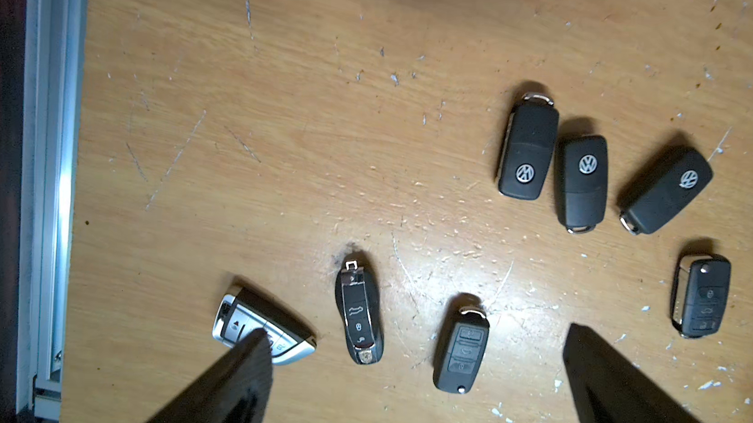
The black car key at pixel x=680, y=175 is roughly 3 centimetres across.
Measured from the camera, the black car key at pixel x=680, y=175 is 22 centimetres away.
